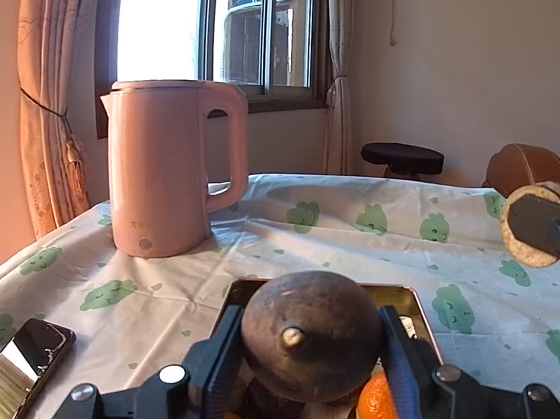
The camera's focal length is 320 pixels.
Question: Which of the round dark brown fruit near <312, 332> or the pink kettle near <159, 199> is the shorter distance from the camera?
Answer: round dark brown fruit

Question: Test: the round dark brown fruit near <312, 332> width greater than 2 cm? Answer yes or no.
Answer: yes

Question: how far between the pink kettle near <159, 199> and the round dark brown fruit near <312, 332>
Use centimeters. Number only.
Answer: 32.0

